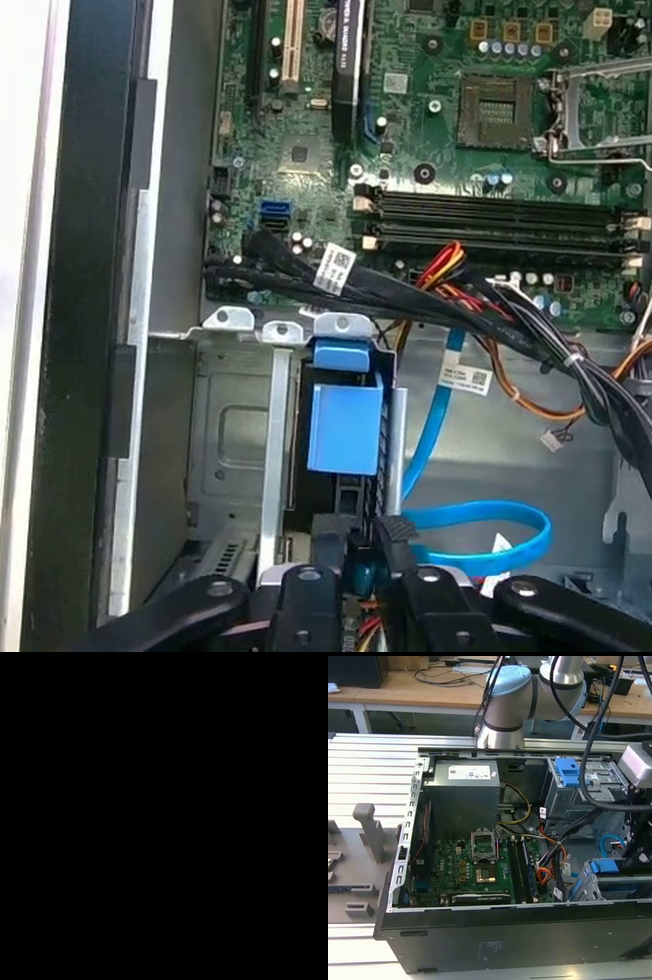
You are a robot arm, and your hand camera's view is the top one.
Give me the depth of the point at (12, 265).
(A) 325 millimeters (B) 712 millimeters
(A) 325 millimeters
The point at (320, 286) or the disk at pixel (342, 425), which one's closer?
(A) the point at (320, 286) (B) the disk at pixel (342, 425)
(B) the disk at pixel (342, 425)
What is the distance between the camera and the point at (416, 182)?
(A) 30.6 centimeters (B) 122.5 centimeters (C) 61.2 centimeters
(A) 30.6 centimeters
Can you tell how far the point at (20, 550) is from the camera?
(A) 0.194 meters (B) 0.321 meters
(B) 0.321 meters
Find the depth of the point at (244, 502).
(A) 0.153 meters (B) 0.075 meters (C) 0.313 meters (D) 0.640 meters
(C) 0.313 meters
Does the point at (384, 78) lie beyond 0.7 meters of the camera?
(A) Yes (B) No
(B) No
